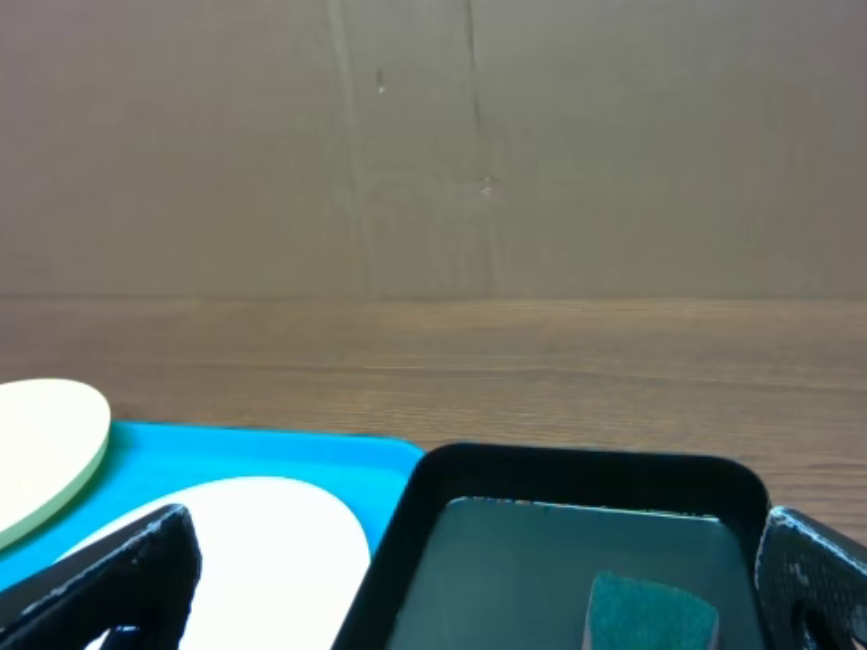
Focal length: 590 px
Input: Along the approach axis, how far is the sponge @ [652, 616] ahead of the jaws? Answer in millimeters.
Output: Around 104mm.
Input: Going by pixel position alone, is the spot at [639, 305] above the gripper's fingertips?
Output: Yes.
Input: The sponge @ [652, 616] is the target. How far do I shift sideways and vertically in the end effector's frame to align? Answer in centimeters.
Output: Right: 7.6cm, then down: 14.7cm.
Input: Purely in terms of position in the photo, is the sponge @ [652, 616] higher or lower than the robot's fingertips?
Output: Lower.
